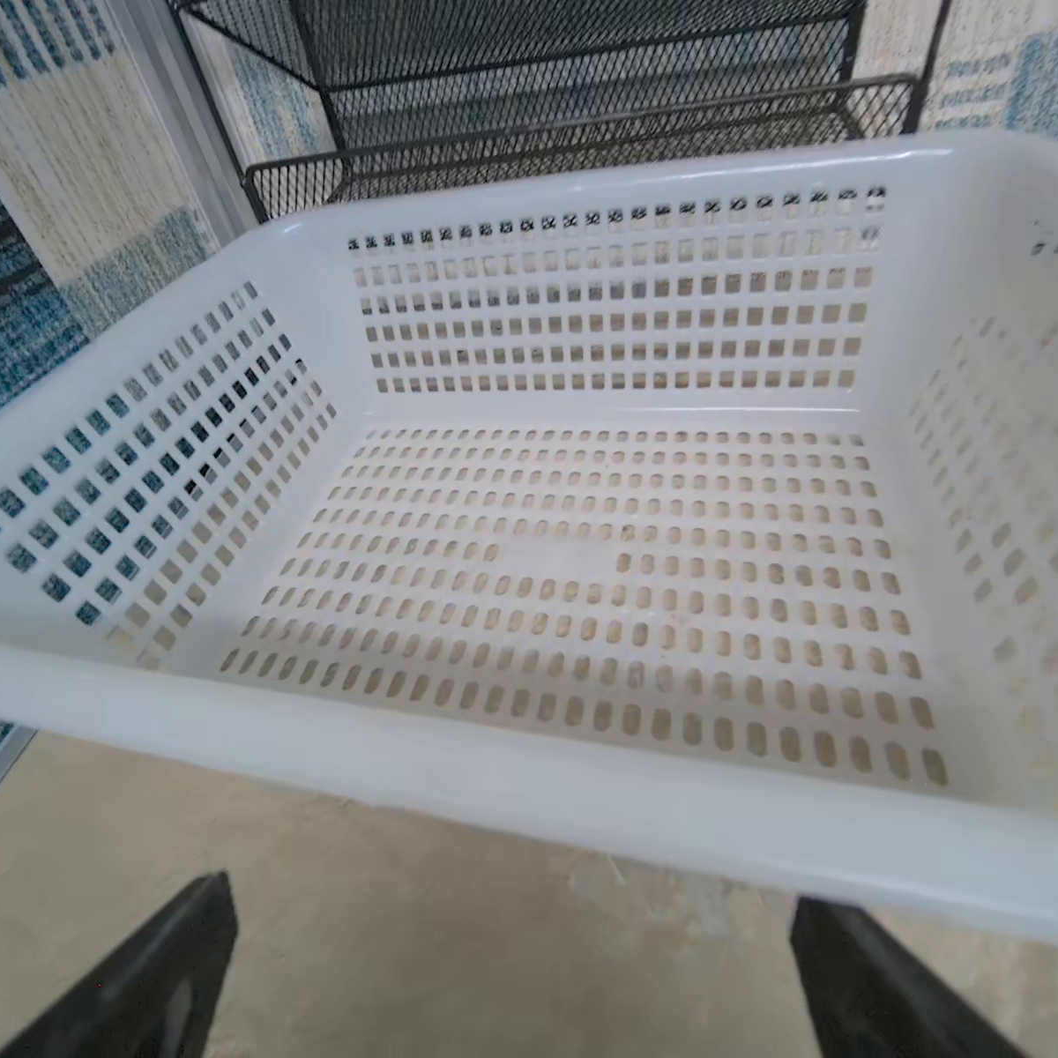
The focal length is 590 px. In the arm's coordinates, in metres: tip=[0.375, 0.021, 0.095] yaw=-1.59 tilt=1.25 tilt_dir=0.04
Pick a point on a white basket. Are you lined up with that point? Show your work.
White basket: at (795, 519)
Spot straight below the gripper: (508, 854)
Offset right in the picture ≈ 0.104 m
Offset up in the picture ≈ 0.138 m
Picture right, in the arm's axes = (cos(yaw), sin(yaw)) = (cos(-1.59), sin(-1.59)) = (-0.019, -1.000)
Picture up, in the arm's axes = (-sin(yaw), cos(yaw)) = (1.000, -0.019)
Move = offset right × picture right + offset up × picture up = 0.104 × (-0.019, -1.000) + 0.138 × (1.000, -0.019) = (0.136, -0.107) m
Goal = tip + move = (0.375, 0.021) + (0.136, -0.107) = (0.511, -0.086) m
Length of the move = √(0.136² + (-0.107)²) = 0.173 m
Lined up (within 0.02 m)? 0.173 ≥ 0.02, so no
